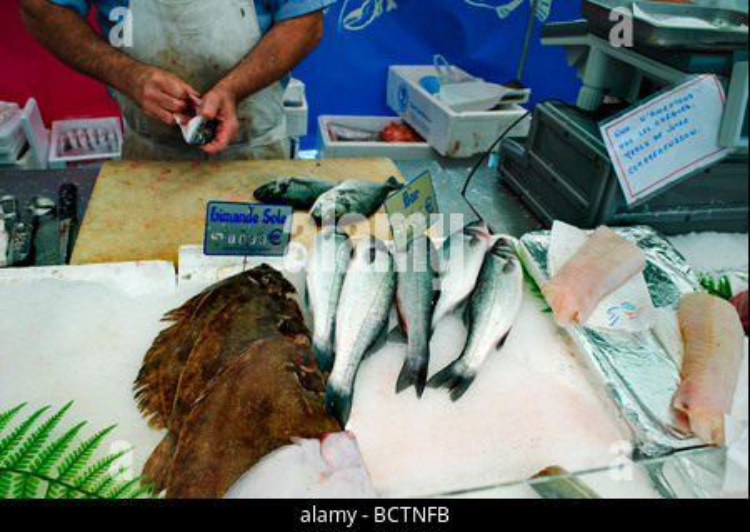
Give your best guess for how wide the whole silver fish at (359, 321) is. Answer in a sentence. The estimated width of the whole silver fish at (359, 321) is 0.080 m.
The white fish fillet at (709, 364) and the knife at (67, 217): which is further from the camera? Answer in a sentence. Checking the white fish fillet at (709, 364) against the knife at (67, 217), the farther from the camera turns out to be the knife.
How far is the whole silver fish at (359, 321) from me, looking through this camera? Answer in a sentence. The whole silver fish at (359, 321) sits 1.003 m from the camera.
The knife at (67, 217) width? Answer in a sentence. To fit around the knife at (67, 217), the fingers should spread 0.029 m.
